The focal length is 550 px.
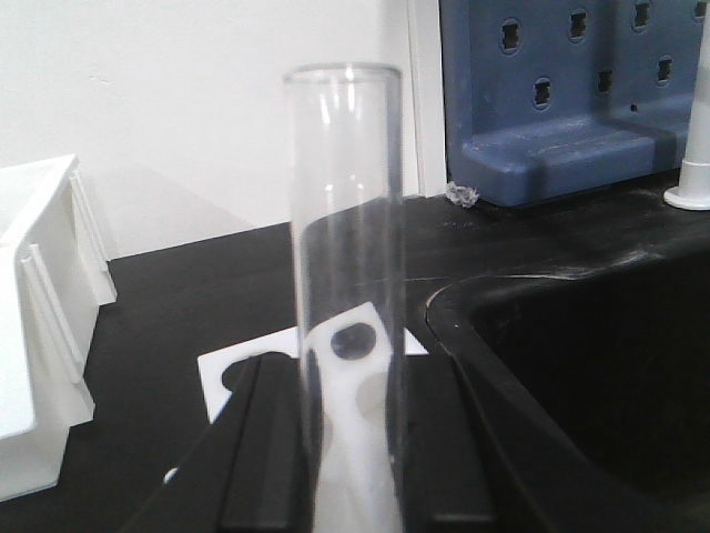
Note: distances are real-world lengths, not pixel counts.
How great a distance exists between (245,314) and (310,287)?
0.314 metres

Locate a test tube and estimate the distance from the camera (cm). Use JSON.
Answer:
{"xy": [344, 223], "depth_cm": 8.9}

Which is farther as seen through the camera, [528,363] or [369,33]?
[369,33]

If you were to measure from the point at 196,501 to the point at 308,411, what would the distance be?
0.087ft

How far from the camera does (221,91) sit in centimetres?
48.1

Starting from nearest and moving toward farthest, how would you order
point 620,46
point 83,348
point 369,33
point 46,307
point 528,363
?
point 46,307, point 83,348, point 528,363, point 369,33, point 620,46

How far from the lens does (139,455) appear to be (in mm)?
281

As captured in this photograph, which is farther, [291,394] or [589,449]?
[589,449]

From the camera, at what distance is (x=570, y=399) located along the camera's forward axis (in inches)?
16.58

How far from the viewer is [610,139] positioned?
496 mm

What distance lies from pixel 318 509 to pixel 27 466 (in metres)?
0.224

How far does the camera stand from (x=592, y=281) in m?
0.391

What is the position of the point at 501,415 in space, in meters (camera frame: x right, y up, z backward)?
(0.024, -0.026, -0.087)

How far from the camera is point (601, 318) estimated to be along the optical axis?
403mm

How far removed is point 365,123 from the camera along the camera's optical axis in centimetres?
8.9

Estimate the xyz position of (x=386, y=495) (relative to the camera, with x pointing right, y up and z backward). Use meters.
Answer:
(0.006, -0.043, -0.097)

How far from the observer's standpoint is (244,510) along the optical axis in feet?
0.233

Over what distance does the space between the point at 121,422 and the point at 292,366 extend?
24.3 cm
